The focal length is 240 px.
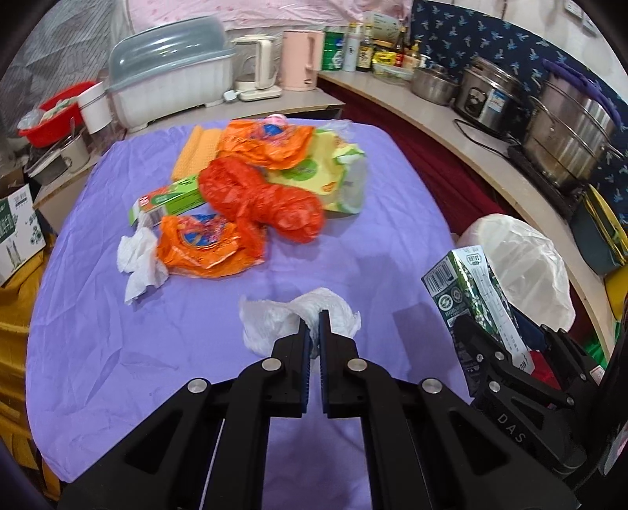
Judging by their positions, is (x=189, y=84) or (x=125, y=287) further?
(x=189, y=84)

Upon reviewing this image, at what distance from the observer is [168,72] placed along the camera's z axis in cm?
41.7

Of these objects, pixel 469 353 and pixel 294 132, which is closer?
pixel 469 353

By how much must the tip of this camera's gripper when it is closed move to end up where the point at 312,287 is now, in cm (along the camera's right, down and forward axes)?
(-0.2, 0.1, 12.8)

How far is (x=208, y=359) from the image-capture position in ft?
0.65

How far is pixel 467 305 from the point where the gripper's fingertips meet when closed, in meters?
0.11

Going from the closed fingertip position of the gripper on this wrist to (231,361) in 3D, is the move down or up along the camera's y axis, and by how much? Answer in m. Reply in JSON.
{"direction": "down", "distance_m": 0.066}

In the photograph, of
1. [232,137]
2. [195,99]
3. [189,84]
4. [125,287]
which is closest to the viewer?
[125,287]

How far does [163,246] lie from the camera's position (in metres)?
0.23

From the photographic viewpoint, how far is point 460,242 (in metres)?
0.36

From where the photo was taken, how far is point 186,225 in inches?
10.57

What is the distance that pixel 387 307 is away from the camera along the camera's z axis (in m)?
0.26

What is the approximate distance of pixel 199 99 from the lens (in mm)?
555

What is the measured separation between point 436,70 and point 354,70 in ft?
1.19

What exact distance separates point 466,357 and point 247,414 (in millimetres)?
156

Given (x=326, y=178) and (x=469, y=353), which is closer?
(x=469, y=353)

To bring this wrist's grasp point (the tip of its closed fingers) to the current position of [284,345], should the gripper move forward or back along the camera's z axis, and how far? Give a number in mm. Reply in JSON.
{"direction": "back", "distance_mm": 38}

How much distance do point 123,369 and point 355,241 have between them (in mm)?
317

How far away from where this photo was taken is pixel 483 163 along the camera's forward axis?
1.451ft

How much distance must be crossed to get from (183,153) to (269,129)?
0.534 feet

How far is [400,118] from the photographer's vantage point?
23.63 inches

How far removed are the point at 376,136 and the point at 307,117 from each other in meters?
0.28

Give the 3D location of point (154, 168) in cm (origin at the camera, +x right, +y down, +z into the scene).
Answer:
(-29.2, -15.6, 34.9)

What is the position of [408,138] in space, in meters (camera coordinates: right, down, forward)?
(0.284, -0.353, 0.635)

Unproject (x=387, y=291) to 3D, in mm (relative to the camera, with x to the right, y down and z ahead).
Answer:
(84, 42, 268)

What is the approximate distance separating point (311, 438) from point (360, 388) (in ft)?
0.51

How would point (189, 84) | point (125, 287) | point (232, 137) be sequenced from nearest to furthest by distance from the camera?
point (125, 287) < point (232, 137) < point (189, 84)
